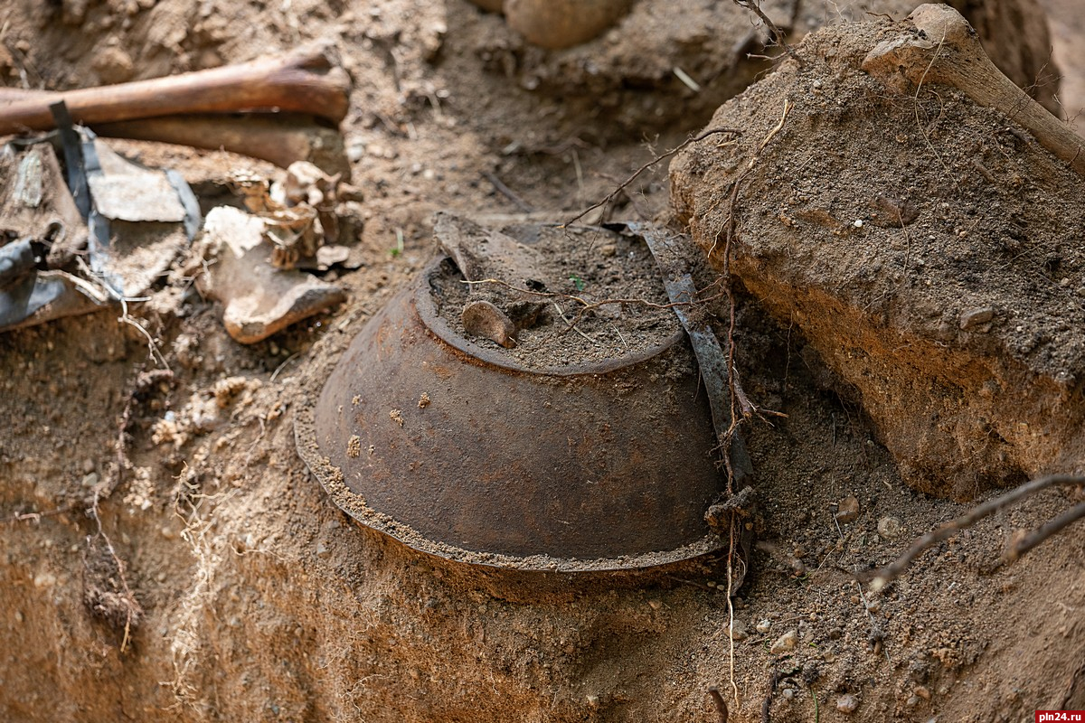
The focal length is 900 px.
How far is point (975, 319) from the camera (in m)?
1.814
